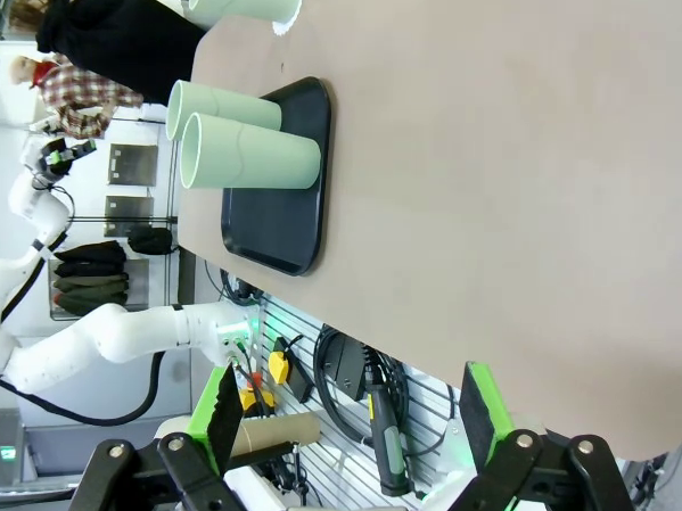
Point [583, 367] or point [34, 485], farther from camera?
point [34, 485]
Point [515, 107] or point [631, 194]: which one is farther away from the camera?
point [515, 107]
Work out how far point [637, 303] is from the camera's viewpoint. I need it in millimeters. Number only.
217
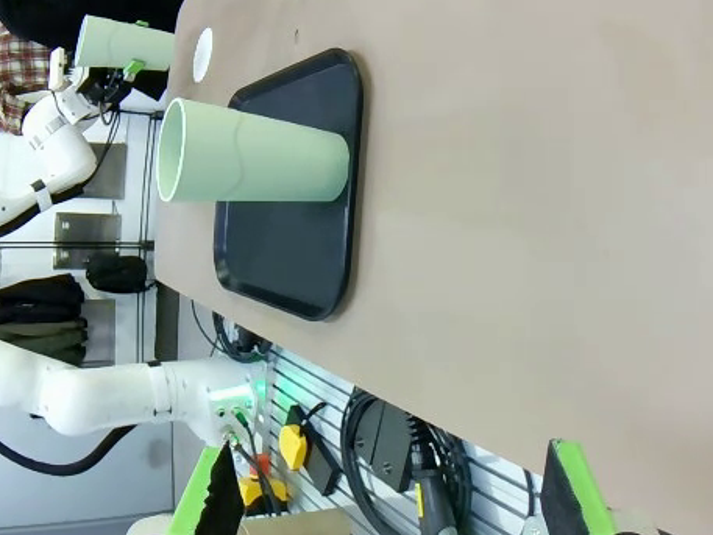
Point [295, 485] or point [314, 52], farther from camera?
point [295, 485]
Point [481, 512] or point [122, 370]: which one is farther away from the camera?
point [122, 370]
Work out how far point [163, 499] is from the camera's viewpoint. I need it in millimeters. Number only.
4425
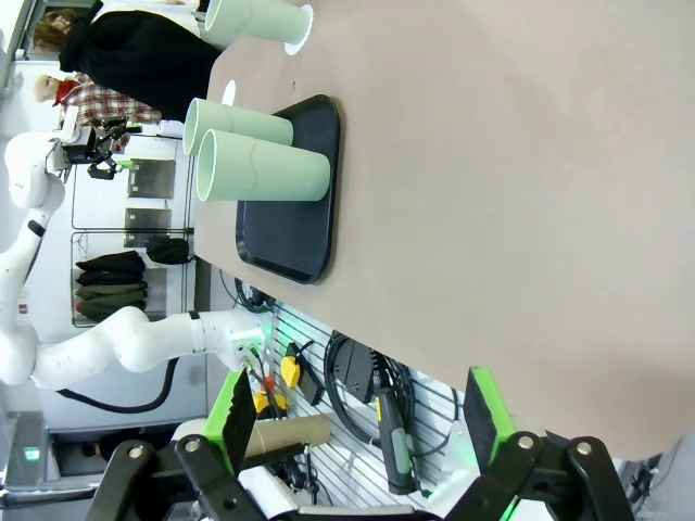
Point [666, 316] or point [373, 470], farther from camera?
point [373, 470]
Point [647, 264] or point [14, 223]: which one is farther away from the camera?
point [14, 223]
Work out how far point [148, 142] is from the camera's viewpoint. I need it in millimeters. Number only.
3670
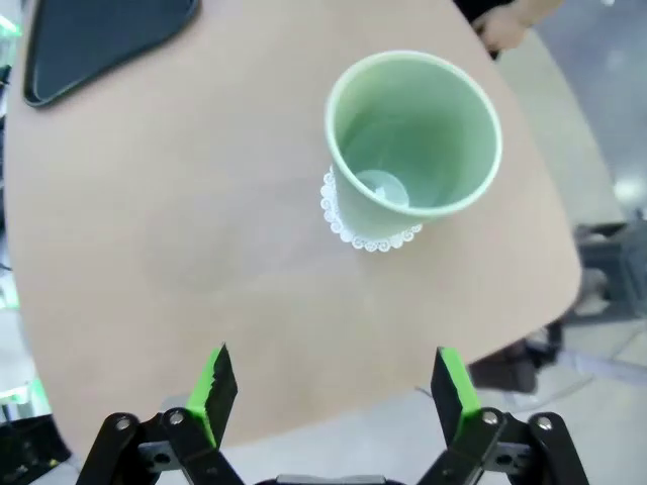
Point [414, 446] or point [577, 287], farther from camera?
point [414, 446]
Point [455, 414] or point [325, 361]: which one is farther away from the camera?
point [325, 361]
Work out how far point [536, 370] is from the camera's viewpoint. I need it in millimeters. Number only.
943
